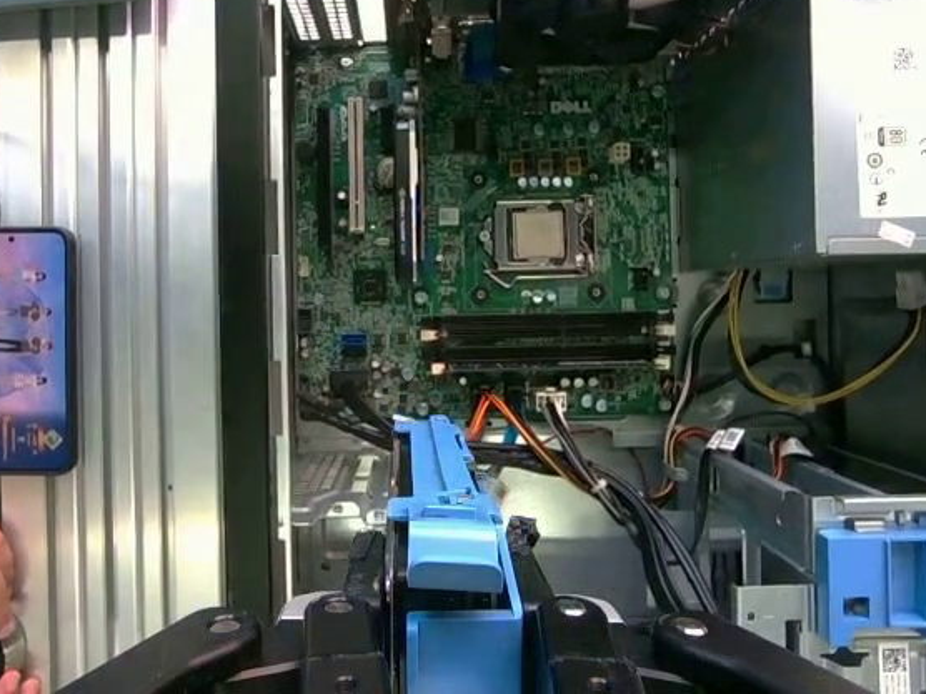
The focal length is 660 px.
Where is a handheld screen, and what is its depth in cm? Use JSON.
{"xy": [15, 350], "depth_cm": 43.7}
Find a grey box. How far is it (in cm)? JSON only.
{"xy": [868, 80], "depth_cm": 28.4}
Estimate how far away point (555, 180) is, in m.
0.42
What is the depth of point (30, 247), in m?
0.44
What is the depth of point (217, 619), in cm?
10.6
